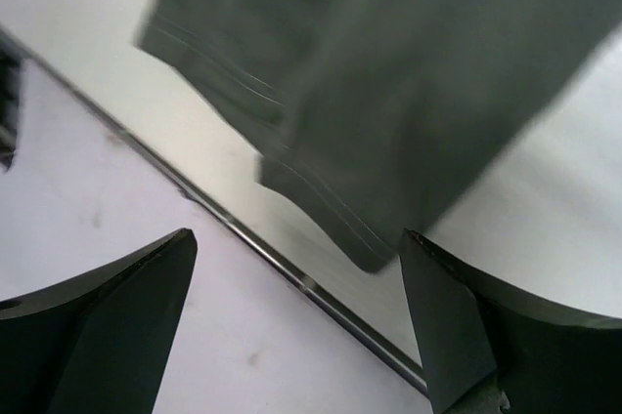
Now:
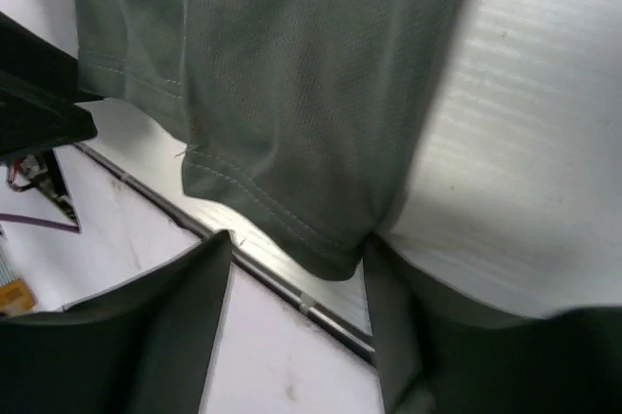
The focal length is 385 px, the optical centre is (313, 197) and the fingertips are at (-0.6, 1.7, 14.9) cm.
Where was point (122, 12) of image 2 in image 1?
[223, 1]
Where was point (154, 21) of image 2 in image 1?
[265, 28]
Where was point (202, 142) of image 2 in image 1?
[294, 145]
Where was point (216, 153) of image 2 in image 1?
[301, 156]
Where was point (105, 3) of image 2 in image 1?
out of view
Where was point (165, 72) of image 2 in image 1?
[254, 70]
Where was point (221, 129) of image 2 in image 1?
[315, 140]
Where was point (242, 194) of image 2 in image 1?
[312, 195]
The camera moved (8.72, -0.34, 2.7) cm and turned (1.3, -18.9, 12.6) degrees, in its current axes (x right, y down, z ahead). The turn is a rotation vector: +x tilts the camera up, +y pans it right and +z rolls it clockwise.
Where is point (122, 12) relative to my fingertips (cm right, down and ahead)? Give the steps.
Same point in image 1: (223, 1)
Lens distortion: small
Corrected for the turn = (223, 1) rotated by (-1.3, 18.9, -12.6) degrees = (313, 28)
Shift in x = 313 - 122 = 191 px
Pixels from centre = 313 - 313 = 0 px
Depth = (focal length * move right - pixels from centre * move ahead) / shift = (385 * 8.72 - 0 * 2.7) / 191 = (3357.2 - 0) / 191 = 3357.2 / 191 = 17.6 cm
Right of the camera ≈ -8.9 cm
Down from the camera ≈ -8.6 cm
Offset = (right, down, depth) - fingertips = (-8.9, -8.6, 17.6) - (-0.6, 1.7, 14.9) = (-8.3, -10.3, 2.7) cm
Between the fingers? no
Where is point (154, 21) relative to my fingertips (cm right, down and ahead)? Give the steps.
Same point in image 1: (265, 28)
Lens distortion: small
Corrected for the turn = (265, 28) rotated by (-1.3, 18.9, -12.6) degrees = (357, 39)
Shift in x = 357 - 154 = 203 px
Pixels from centre = 357 - 313 = 44 px
Depth = (focal length * move right - pixels from centre * move ahead) / shift = (385 * 8.72 - 44 * 2.7) / 203 = (3357.2 - 118.8) / 203 = 3238.4 / 203 = 16.0 cm
Right of the camera = (x - centre x) * depth / focal length = (154 - 313) * 16.0 / 385 = -6.6 cm
Down from the camera = (y - centre y) * depth / focal length = (21 - 197) * 16.0 / 385 = -7.3 cm
Offset = (right, down, depth) - fingertips = (-6.6, -7.3, 16.0) - (-0.6, 1.7, 14.9) = (-6.0, -9.0, 1.1) cm
Between the fingers? no
